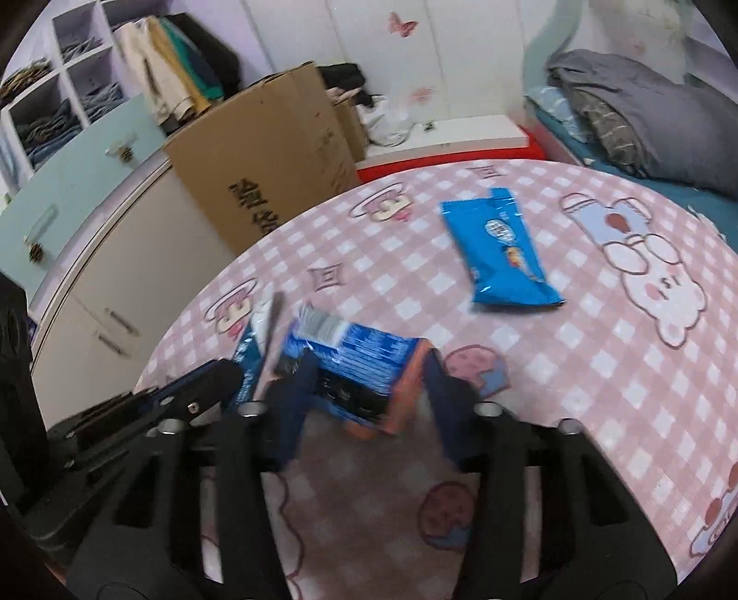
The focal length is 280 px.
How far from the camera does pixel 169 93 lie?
608mm

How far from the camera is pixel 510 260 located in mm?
136

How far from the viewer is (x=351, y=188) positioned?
908mm

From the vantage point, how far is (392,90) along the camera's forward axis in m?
1.043

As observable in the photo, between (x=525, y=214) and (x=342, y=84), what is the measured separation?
41.09 inches

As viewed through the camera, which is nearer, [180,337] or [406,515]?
[406,515]

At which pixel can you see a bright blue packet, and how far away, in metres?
(500,254), 0.140 metres

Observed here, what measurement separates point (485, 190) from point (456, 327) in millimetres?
119

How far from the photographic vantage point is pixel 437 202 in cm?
20.1

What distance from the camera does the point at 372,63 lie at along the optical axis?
95.4 cm

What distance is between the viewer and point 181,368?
169 millimetres

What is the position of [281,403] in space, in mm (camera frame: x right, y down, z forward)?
(-27, 36, 77)

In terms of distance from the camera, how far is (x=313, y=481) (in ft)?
0.334

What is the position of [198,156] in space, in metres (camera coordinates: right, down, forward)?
(-0.487, -0.359, 0.633)

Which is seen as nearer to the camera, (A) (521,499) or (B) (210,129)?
(A) (521,499)

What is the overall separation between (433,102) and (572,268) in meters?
1.241

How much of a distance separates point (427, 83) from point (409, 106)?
5.64 inches
